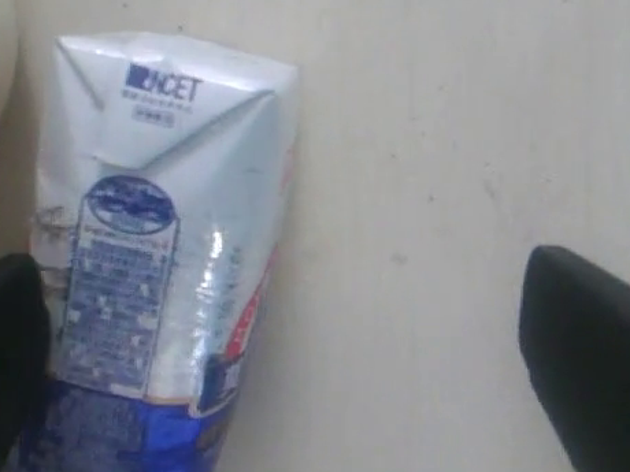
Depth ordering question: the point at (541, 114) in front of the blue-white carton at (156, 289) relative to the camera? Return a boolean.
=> false
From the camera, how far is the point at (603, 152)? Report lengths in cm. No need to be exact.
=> about 17 cm
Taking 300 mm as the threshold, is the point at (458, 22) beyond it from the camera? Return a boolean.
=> false
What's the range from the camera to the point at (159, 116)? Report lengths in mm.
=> about 115 mm
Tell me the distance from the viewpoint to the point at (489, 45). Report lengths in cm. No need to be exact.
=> about 17 cm
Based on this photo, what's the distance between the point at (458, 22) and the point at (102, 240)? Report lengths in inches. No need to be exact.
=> about 4 in
